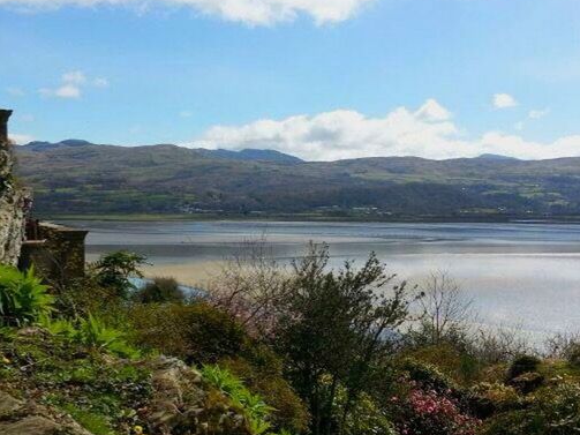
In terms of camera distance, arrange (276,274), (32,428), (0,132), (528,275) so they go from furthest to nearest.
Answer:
(528,275), (276,274), (0,132), (32,428)

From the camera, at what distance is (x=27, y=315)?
23.3 ft

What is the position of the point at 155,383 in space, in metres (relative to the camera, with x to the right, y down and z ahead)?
(-1.19, 1.46, 6.19)

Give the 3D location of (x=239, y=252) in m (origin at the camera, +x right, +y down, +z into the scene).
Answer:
(-4.60, 3.15, 63.12)

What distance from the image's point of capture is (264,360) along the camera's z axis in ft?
36.3

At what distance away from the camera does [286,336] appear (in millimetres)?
12117

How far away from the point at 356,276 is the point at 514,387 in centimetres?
648

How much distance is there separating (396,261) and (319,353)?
53.3 metres

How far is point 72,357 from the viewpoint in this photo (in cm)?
639

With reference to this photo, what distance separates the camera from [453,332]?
2674 cm

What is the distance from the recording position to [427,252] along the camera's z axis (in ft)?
253

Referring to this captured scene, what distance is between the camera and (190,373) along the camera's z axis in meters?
6.88

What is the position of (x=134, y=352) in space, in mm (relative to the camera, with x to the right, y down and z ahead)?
(-1604, 1393, 7248)

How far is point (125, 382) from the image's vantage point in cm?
604

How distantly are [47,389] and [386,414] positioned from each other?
322 inches

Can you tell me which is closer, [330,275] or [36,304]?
[36,304]

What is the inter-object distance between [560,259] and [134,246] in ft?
152

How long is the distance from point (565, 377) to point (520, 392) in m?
1.07

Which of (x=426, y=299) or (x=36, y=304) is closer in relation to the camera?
(x=36, y=304)

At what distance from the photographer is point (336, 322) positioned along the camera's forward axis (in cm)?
1147

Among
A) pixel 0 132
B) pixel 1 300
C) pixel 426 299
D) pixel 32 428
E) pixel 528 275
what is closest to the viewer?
pixel 32 428

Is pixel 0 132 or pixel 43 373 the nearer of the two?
pixel 43 373

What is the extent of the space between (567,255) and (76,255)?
71.8m
